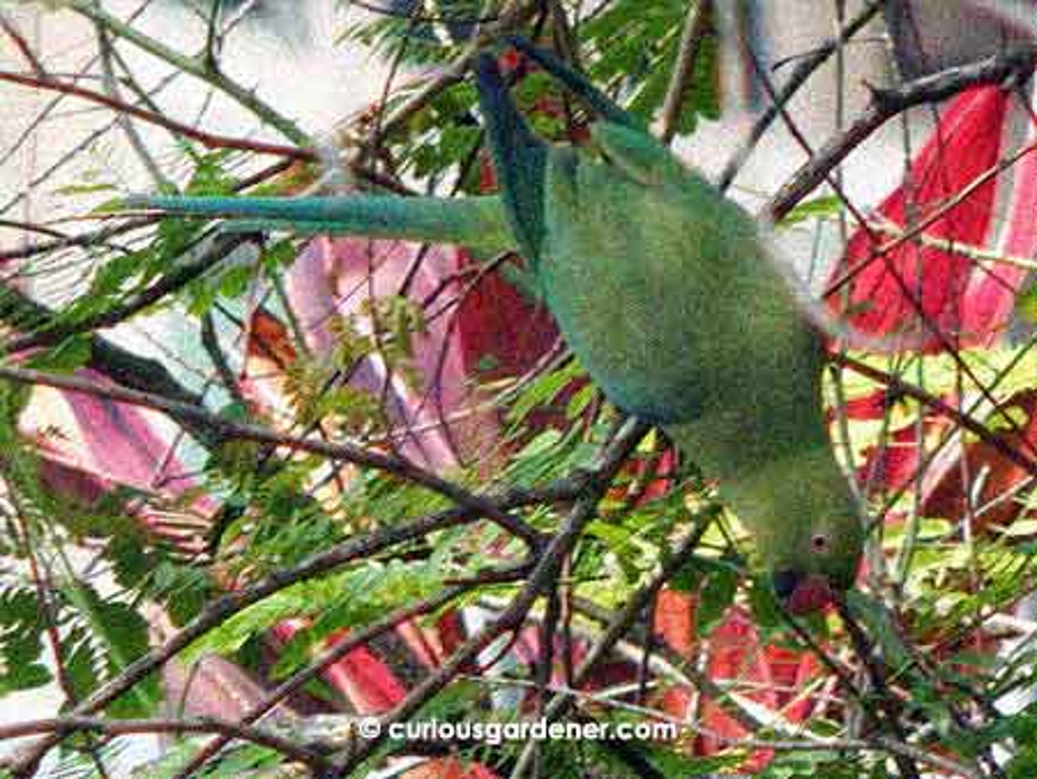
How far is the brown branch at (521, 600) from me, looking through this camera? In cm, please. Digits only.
94.3
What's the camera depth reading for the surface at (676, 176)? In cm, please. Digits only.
83.2
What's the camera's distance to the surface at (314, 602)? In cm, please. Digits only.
106.4
